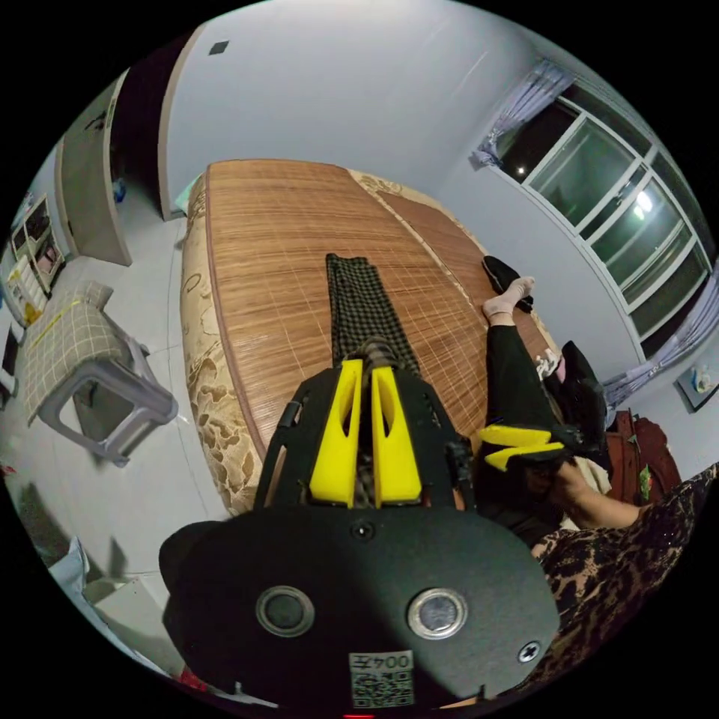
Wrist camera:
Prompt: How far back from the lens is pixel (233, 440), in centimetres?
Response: roughly 31.7 cm

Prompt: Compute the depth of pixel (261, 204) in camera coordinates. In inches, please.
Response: roughly 24.3 in

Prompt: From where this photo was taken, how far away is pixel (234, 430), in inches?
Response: roughly 12.7 in

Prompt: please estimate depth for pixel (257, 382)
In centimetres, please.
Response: roughly 37.1 cm

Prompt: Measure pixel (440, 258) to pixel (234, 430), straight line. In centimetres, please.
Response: roughly 109.7 cm

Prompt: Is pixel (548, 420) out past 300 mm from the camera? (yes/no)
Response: yes

